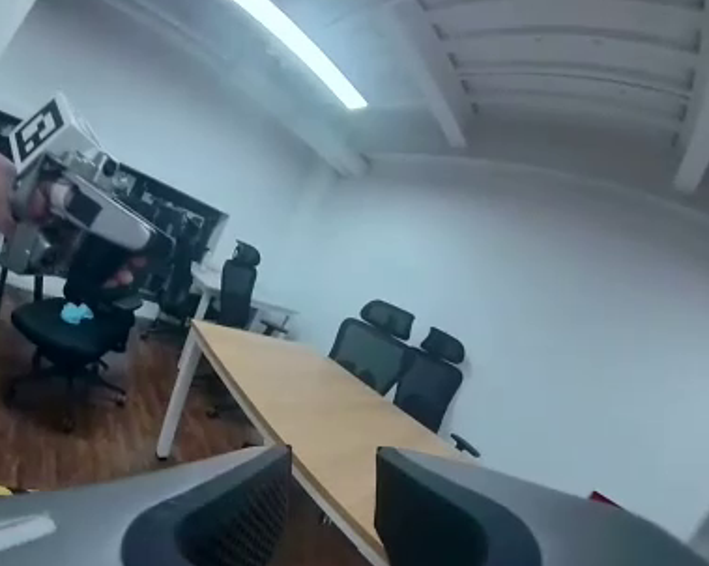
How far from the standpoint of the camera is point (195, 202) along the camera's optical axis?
210.4 cm

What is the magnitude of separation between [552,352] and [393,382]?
2.758 feet

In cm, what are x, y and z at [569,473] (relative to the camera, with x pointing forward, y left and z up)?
(99.0, -106.2, -87.5)

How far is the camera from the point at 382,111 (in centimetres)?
230.8

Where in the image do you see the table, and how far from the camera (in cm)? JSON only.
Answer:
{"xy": [300, 391], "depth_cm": 80.7}

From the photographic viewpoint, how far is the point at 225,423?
131.5 centimetres

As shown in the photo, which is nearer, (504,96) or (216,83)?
(504,96)

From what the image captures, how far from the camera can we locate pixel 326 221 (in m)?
2.510

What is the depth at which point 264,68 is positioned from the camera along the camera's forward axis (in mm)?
1741

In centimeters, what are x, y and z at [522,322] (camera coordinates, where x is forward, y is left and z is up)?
(139.8, -91.0, -19.0)

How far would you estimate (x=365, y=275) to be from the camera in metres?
2.087

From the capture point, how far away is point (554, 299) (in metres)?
1.325

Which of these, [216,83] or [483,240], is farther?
[216,83]

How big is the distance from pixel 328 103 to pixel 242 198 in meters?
1.057

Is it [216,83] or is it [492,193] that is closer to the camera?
[492,193]

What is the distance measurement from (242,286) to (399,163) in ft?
5.088

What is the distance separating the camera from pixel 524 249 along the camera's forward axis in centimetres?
149.4

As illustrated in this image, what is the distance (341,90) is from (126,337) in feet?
5.345
